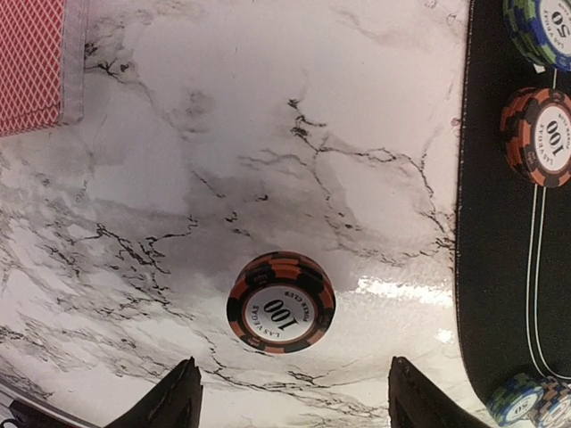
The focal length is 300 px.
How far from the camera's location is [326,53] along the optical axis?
93mm

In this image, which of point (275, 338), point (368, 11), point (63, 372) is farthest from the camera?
point (63, 372)

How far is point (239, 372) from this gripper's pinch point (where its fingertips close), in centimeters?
5.2

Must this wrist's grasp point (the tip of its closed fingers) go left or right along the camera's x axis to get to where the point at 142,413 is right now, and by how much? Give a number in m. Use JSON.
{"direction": "left", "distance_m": 0.038}

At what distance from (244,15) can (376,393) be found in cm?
18.6

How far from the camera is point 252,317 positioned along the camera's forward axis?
10.8cm

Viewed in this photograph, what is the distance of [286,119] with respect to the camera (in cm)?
10.0

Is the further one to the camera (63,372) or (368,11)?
(63,372)

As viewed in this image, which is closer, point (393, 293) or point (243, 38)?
point (243, 38)

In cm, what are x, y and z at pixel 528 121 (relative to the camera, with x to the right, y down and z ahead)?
(8.6, -3.6, 8.2)

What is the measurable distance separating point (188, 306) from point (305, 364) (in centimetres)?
6.1

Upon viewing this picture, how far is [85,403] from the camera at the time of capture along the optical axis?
0.144m

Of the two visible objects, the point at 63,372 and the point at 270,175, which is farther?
the point at 63,372

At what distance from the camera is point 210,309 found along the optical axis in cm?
12.1

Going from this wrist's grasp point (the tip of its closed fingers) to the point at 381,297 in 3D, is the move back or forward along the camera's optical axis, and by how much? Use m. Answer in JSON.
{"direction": "forward", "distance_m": 0.029}

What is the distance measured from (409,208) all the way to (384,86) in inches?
1.85

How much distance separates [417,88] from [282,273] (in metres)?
0.083

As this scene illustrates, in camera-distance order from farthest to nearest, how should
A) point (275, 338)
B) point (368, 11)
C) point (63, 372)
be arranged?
point (63, 372) > point (275, 338) > point (368, 11)

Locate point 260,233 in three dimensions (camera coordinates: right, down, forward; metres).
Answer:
(-0.011, 0.005, 0.112)

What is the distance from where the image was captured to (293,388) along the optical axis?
13.7 centimetres

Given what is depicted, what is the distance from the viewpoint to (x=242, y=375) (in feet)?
0.438

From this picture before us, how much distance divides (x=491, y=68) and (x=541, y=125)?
0.030 metres

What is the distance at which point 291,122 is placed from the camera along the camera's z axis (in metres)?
0.100

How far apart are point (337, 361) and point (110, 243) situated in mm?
116

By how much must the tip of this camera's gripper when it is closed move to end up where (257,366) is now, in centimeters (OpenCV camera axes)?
(-1.7, 1.7, 3.9)

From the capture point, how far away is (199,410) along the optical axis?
8.8 cm

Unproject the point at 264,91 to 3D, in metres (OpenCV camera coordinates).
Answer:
(-0.009, -0.044, 0.097)
